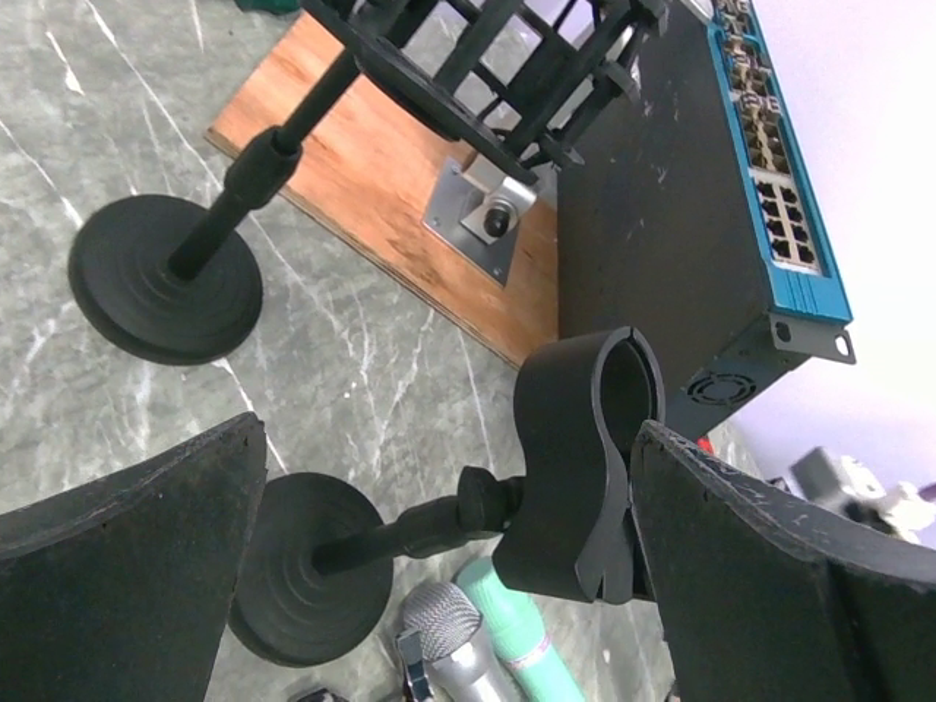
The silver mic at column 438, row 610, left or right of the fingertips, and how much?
That's 0.6 inches to the left.

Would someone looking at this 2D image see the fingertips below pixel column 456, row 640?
No.

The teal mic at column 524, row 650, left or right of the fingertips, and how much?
That's 1.6 inches to the right.

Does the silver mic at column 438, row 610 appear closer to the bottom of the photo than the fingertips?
Yes.

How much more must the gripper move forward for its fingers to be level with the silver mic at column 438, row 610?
About 1.5 inches, forward only.

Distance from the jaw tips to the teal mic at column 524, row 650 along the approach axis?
Still 1.2 inches.

